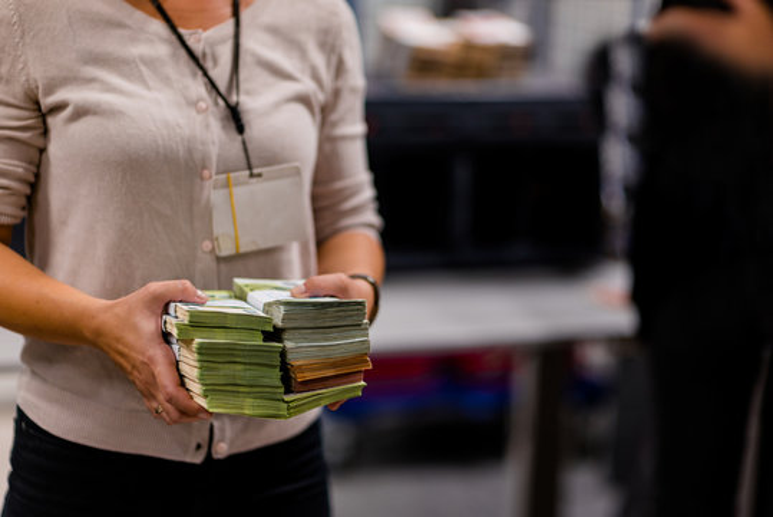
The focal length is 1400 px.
check: width of the id badge at x=258, y=210 < 0.04 m? Answer yes or no.
Answer:
no
For the log: distance between the id badge at x=258, y=210 and the pile of money at x=268, y=352? Round it. Tell me briefly.
Answer:
Roughly 0.2 m.
